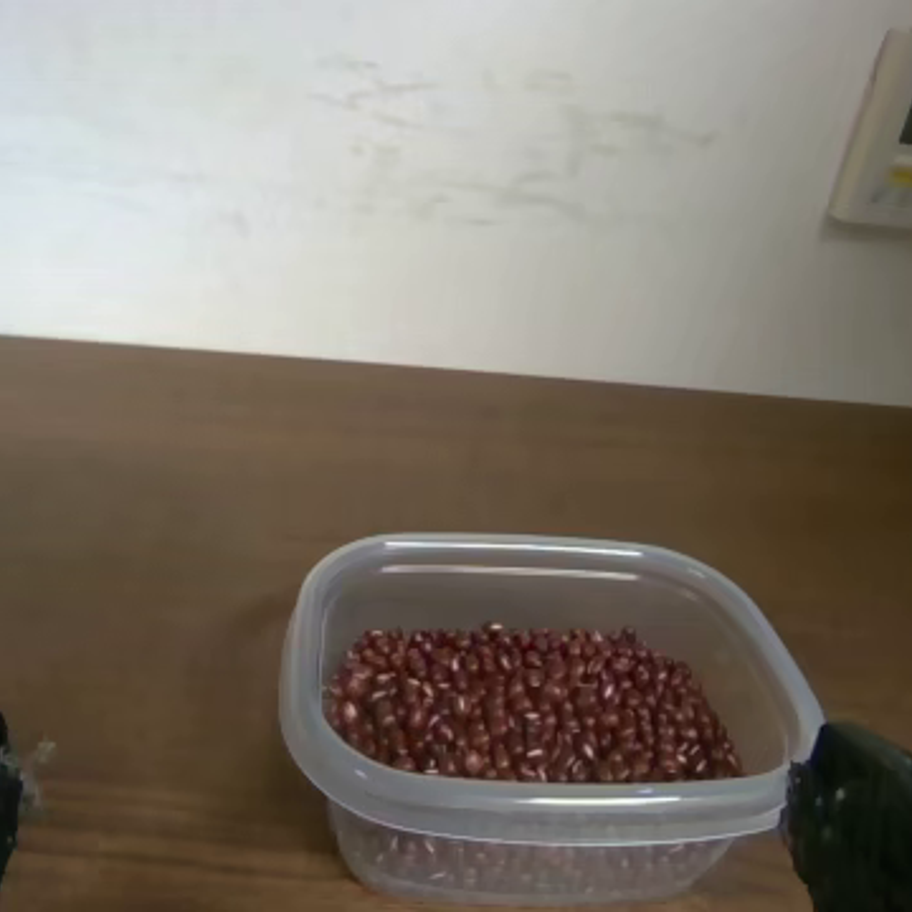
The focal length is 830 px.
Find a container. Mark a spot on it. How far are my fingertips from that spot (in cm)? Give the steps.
Where the fingertips would meet: pixel (414, 757), depth ≈ 9.5 cm
Container: pixel (459, 839), depth ≈ 23.0 cm
Ahead = object depth - fingertip depth = 23.0 - 9.5 = 13.5 cm
Right of the fingertips ≈ 1.3 cm
Down from the fingertips ≈ 7.3 cm
Total distance = √(ahead² + right² + down²) = √(13.5² + 1.3² + 7.3²) = 15.4 cm
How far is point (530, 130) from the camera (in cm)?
55.0
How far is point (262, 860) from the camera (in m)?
0.264
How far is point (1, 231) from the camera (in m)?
0.569
